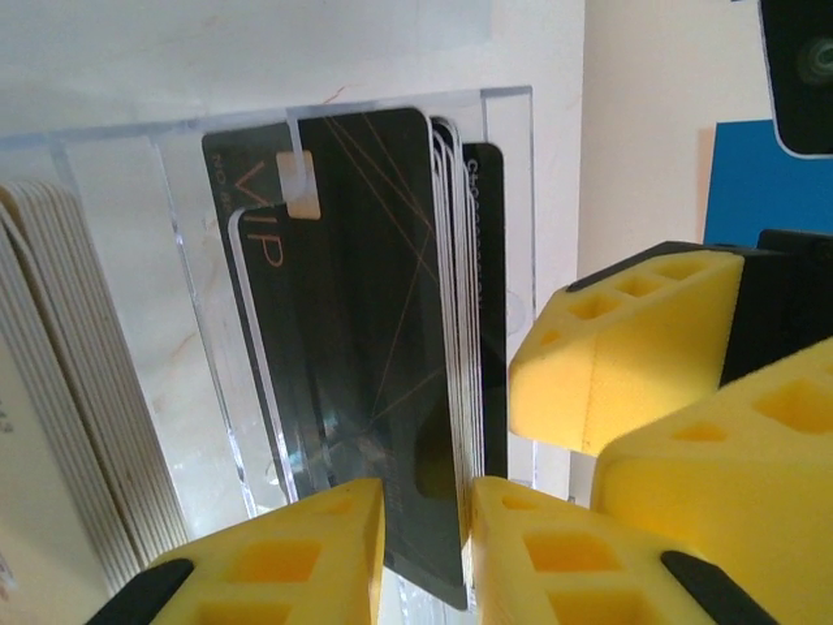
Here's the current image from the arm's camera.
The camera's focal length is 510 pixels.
Carrying the credit cards at (363, 301) to the rack at (130, 261) means a horizontal move to the left in the frame.
Pushing the credit cards at (363, 301) to the rack at (130, 261) moves it, in depth from the camera, farther
